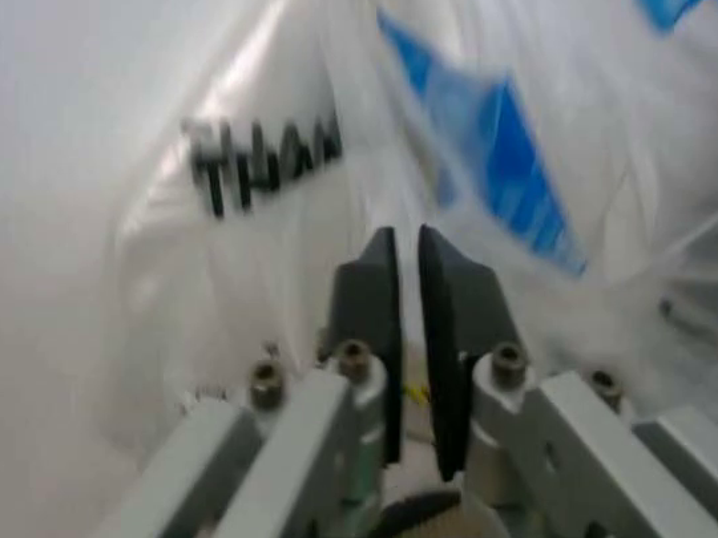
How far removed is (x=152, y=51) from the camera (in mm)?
232

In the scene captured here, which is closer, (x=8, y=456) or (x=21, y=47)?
(x=21, y=47)

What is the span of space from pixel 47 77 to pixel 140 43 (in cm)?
4.6

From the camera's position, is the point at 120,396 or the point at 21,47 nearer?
the point at 21,47

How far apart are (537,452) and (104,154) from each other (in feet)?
0.827

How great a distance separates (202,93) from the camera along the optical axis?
0.235m

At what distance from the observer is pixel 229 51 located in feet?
0.769

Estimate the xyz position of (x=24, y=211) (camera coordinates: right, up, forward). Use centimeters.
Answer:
(-18.3, 2.4, 24.1)

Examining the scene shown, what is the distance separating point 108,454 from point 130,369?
0.265 ft

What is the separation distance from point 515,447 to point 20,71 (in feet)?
0.844

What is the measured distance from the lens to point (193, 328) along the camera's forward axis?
0.257 meters

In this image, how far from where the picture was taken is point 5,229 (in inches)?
9.52

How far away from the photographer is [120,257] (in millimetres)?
249

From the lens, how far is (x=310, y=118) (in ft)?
0.800

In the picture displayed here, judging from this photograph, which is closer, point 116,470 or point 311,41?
point 311,41

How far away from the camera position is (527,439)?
0.261ft

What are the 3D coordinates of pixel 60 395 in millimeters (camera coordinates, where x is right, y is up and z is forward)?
(-197, -62, 293)

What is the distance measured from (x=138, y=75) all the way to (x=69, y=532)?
0.885 feet

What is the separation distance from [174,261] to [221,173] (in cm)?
4.7

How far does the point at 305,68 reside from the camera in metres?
0.237

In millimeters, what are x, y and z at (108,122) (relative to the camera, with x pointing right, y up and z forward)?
(-137, 60, 239)
